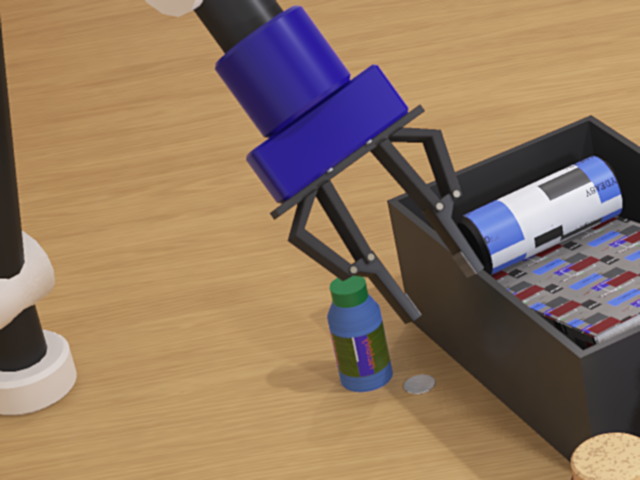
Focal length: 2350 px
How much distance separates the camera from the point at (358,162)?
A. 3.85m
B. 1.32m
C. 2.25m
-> C.
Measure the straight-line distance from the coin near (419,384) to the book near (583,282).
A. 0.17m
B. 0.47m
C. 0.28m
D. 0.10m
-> A.
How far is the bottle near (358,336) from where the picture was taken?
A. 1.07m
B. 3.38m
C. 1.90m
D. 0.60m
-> C.
